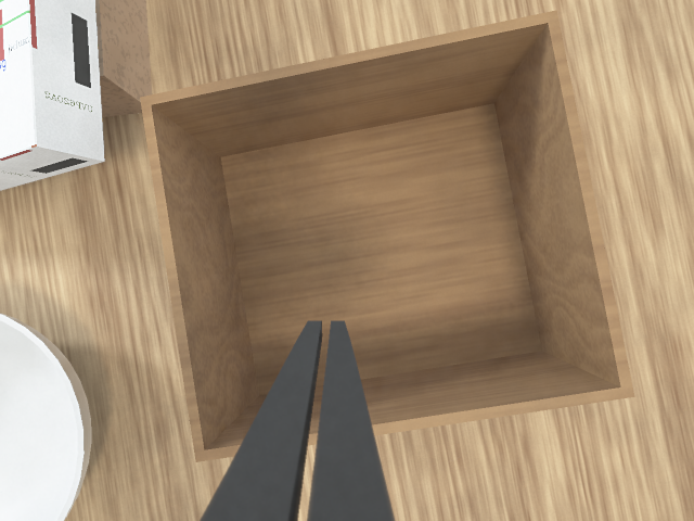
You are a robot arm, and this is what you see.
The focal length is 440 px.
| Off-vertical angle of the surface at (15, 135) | 69° |
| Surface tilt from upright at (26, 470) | 90° |
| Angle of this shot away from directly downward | 5° |
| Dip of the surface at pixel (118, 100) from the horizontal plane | 90° |
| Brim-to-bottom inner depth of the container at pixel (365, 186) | 7.5 cm |
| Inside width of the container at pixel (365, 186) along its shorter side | 13.2 cm |
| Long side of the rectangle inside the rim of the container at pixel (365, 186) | 15.1 cm |
